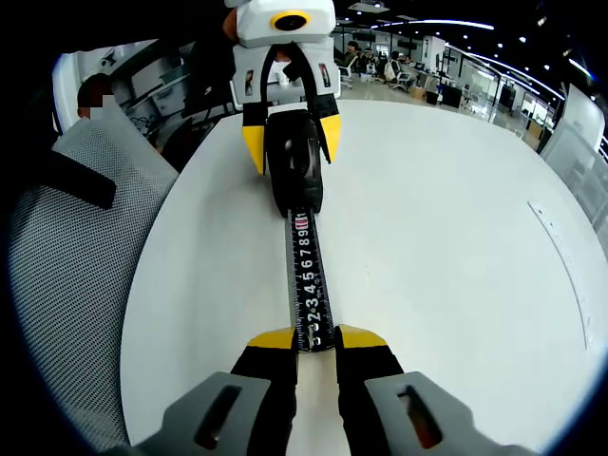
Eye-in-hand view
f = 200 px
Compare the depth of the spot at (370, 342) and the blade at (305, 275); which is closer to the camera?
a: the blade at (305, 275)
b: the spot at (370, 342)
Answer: b
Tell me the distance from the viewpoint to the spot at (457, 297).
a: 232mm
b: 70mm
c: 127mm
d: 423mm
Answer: c
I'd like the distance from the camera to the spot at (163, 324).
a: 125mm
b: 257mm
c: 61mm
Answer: a
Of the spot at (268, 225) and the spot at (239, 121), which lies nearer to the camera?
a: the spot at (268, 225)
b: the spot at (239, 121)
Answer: a
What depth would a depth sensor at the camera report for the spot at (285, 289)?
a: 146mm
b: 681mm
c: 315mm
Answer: a
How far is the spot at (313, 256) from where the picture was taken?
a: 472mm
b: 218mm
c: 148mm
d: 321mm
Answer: c
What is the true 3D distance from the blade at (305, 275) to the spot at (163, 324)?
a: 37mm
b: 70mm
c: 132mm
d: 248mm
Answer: c
